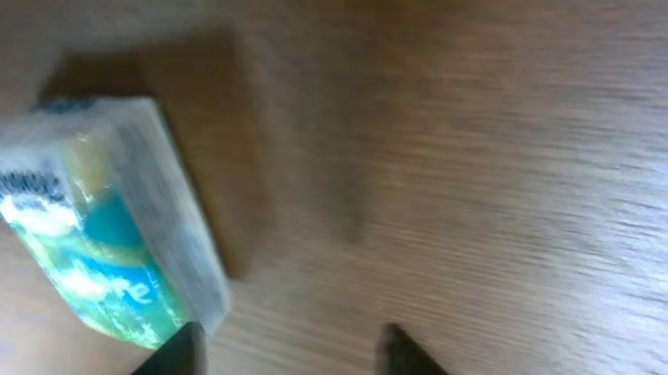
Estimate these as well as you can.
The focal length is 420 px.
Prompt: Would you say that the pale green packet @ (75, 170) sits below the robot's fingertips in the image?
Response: no

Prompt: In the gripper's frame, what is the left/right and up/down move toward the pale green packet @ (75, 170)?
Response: 4.6 cm left and 3.9 cm up

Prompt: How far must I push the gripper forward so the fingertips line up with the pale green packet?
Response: 1.0 cm

